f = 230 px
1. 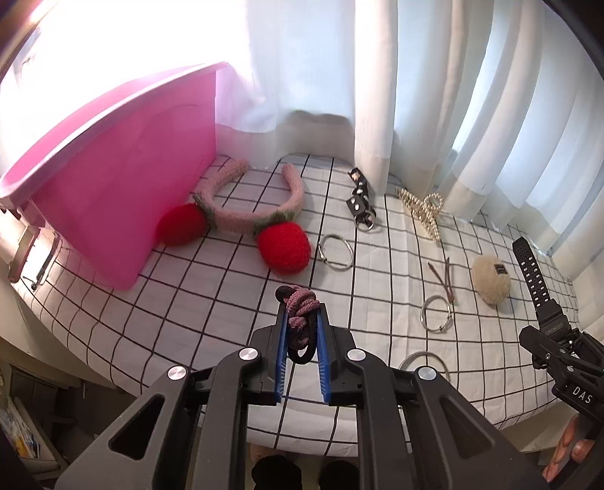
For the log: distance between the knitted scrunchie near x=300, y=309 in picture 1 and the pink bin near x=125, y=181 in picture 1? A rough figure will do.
0.20 meters
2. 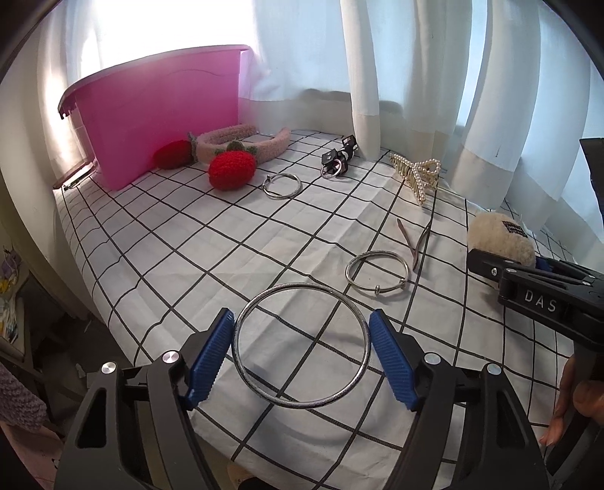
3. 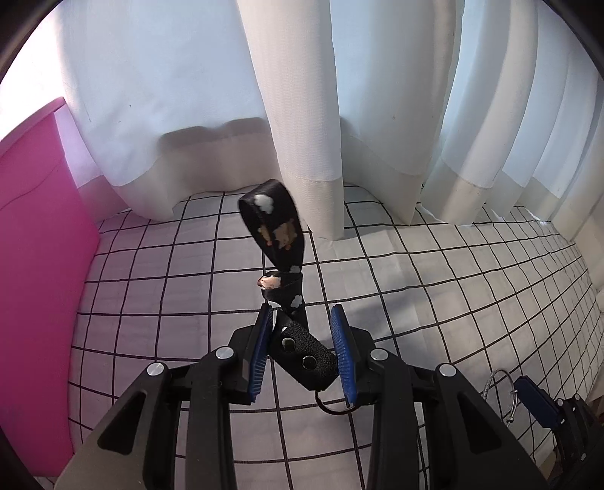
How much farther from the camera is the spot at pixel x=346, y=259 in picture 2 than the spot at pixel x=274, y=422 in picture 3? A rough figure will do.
0.06 meters
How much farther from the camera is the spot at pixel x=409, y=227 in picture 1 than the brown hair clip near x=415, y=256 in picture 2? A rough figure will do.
0.14 meters
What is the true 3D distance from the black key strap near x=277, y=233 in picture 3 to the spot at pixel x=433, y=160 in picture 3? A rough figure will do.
0.22 meters
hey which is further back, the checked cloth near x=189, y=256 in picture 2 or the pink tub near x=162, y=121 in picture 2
the pink tub
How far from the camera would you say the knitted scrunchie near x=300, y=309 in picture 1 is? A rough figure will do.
0.11 meters
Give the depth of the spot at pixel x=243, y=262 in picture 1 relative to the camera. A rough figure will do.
0.26 meters
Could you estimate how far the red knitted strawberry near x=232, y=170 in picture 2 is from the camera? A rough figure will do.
0.22 meters
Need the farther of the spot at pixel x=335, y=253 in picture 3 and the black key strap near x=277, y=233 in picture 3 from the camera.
the spot at pixel x=335, y=253 in picture 3
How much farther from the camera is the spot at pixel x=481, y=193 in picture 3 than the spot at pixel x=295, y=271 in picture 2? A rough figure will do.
0.04 meters
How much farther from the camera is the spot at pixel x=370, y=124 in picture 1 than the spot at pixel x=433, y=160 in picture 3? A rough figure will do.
0.06 meters
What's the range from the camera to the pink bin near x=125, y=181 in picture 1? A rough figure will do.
0.16 meters
